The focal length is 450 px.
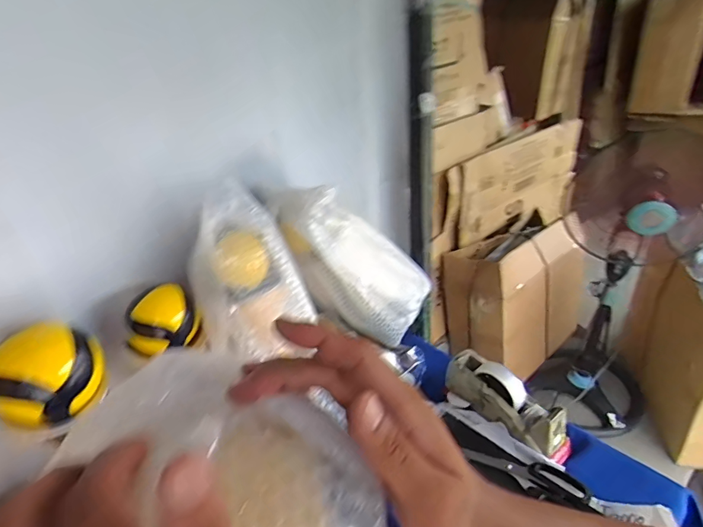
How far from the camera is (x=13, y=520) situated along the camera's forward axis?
0.514 feet

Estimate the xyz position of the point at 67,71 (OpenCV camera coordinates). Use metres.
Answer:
(-0.508, -0.343, 0.798)

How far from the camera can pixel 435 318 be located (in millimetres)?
1750

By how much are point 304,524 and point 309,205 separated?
0.539 meters

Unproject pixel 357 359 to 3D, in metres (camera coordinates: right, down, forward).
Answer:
(0.003, 0.052, 0.243)

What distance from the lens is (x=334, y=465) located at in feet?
0.771

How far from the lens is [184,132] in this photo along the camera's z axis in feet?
2.970

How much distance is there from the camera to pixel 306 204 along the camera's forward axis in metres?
0.702

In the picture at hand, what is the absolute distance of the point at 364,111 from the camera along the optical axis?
0.890 metres

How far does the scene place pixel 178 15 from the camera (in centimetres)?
84.8

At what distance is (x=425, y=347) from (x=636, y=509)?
45.1 centimetres

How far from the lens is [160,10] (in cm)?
83.9

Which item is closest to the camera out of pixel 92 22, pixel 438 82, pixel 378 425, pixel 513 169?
pixel 378 425

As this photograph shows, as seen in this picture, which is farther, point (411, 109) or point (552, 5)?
point (552, 5)

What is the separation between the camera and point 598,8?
2.273m

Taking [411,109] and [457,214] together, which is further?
[457,214]

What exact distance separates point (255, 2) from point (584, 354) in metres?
1.657

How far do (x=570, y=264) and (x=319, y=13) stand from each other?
1.272 metres

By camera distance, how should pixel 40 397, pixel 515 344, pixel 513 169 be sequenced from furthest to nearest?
1. pixel 515 344
2. pixel 513 169
3. pixel 40 397

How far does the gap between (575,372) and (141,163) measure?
1.568 metres

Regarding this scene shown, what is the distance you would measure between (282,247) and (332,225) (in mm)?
92

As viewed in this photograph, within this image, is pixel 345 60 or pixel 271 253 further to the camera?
pixel 345 60

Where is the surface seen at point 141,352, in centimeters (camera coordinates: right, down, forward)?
(-30.6, 13.0, 65.3)
